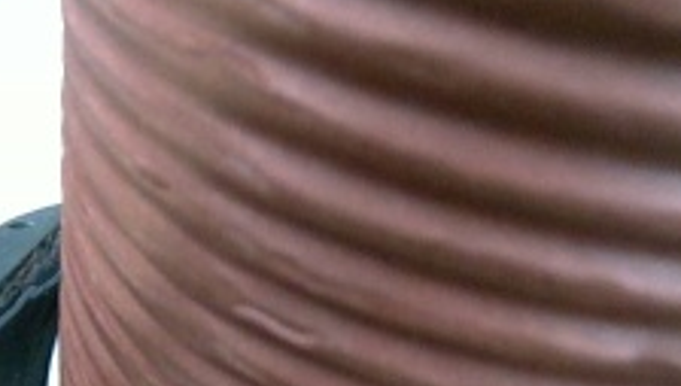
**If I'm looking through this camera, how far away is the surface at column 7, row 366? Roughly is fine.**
7 centimetres

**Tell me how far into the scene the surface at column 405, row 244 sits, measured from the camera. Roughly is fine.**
4 centimetres

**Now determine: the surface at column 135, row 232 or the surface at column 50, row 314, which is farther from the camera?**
The surface at column 50, row 314

